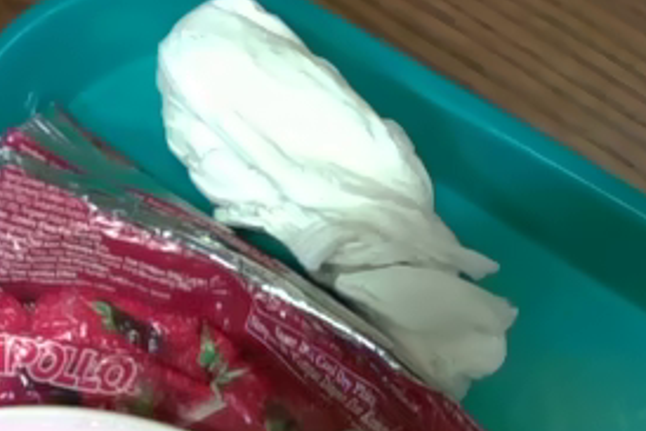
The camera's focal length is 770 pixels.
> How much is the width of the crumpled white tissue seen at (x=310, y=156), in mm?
Probably around 31 mm.
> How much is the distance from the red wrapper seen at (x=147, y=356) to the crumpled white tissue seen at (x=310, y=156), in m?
Estimated: 0.049 m.
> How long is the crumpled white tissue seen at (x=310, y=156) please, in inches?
I'd say 3.4 in.
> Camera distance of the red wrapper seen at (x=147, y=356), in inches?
Roughly 5.7 in.
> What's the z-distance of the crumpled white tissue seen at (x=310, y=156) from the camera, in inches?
5.5 in or so.
